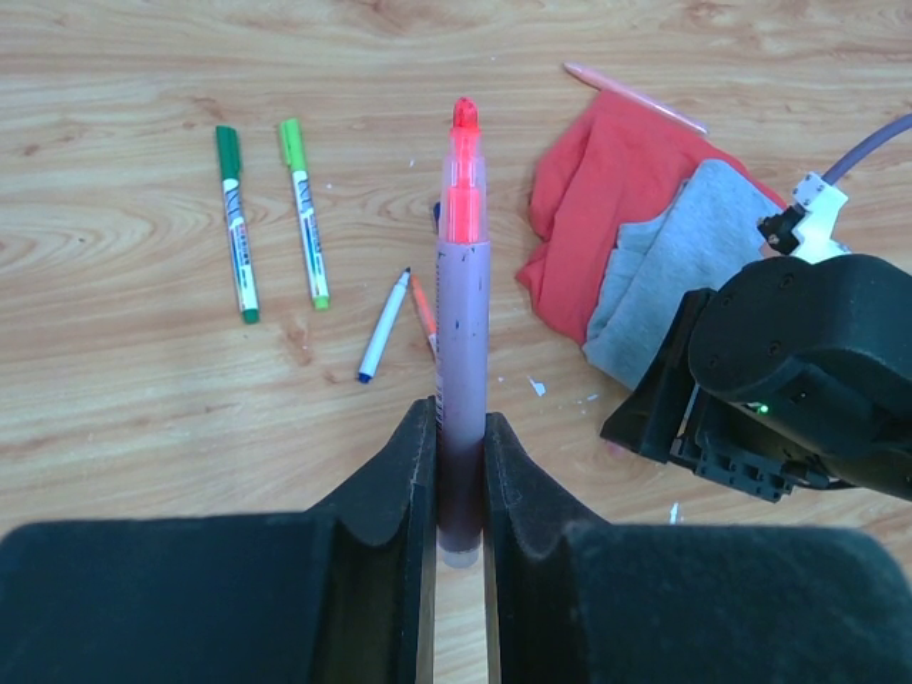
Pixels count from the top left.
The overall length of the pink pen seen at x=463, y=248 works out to 3.9 in.
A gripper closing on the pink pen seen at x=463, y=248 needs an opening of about 0.4 in.
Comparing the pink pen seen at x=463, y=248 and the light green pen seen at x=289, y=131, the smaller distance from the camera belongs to the pink pen.
